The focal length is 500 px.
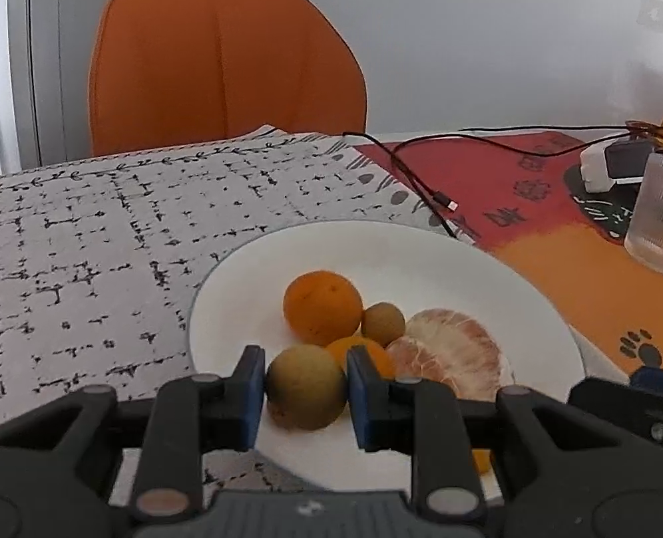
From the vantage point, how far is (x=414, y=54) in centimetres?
108.1

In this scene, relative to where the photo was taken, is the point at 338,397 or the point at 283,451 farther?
the point at 283,451

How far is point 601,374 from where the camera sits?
28.2cm

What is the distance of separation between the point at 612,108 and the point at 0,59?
5.380ft

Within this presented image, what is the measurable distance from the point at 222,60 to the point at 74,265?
54.8 cm

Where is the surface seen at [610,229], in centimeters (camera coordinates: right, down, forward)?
(31.2, -4.0, 49.0)

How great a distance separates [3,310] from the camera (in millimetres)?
256

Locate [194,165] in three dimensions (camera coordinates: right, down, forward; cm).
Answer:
(-13.1, -9.9, 45.5)

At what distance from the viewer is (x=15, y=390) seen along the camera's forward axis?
214 mm

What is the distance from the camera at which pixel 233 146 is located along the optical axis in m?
0.50

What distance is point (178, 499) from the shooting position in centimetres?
6.1

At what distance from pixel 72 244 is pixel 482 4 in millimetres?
910

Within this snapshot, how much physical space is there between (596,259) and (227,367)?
36.9 centimetres

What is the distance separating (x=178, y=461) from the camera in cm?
7.1

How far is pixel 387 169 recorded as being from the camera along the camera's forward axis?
496 millimetres

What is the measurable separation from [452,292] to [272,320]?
117 mm

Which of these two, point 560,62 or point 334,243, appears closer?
point 334,243

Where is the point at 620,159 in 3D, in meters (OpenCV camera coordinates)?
(0.367, -0.133, 0.540)

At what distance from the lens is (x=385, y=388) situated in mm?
112

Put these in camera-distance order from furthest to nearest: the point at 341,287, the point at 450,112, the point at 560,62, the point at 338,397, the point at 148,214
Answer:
the point at 450,112 > the point at 560,62 > the point at 148,214 > the point at 341,287 > the point at 338,397

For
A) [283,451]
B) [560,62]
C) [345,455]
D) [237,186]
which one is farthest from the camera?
[560,62]

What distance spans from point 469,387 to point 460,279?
8.7 cm

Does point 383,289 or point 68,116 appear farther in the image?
point 68,116
